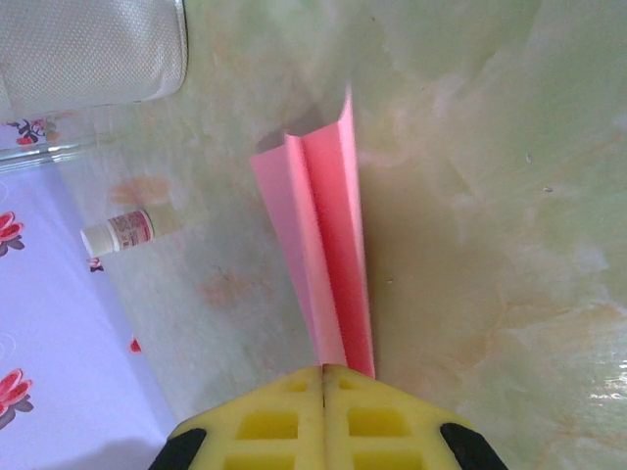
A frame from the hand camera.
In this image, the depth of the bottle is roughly 315 millimeters.
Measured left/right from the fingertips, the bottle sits 163 millimeters to the left.
